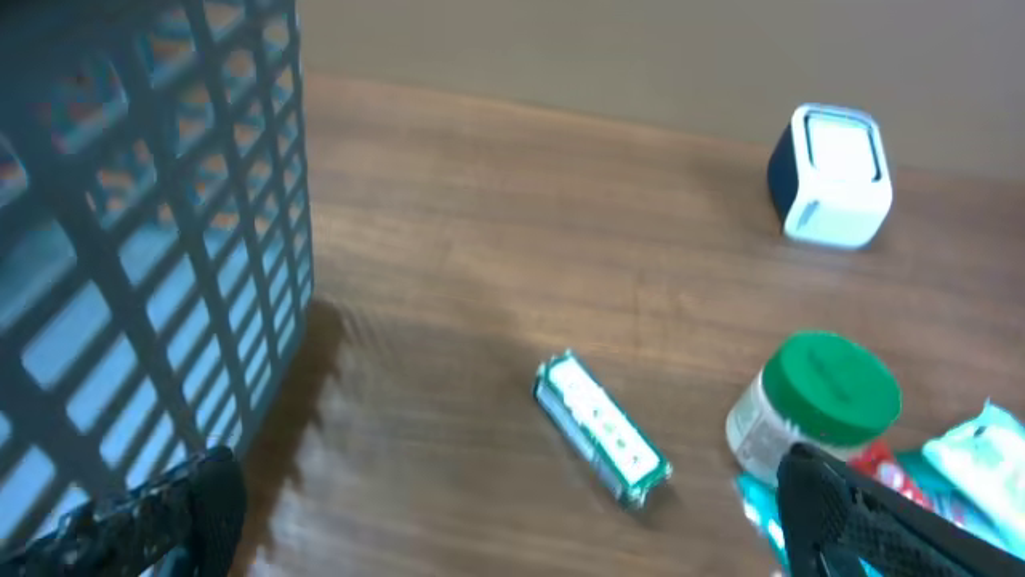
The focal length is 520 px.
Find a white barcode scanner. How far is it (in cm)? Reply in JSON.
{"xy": [830, 177], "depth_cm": 48.5}
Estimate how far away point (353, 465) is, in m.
0.310
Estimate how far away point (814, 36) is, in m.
0.559
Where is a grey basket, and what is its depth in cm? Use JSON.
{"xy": [144, 209], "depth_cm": 15.2}
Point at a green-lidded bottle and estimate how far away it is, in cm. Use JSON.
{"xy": [817, 398], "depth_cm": 27.4}
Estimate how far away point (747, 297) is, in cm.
45.0
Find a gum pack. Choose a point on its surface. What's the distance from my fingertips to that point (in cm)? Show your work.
Where the fingertips would meet: at (509, 473), depth ≈ 9.5 cm
Gum pack: at (601, 431), depth ≈ 31.2 cm
Ahead = object depth - fingertip depth = 31.2 - 9.5 = 21.7 cm
Right of the fingertips ≈ 5.3 cm
Down from the fingertips ≈ 5.2 cm
Total distance = sqrt(ahead^2 + right^2 + down^2) = sqrt(21.7^2 + 5.3^2 + 5.2^2) = 22.9 cm
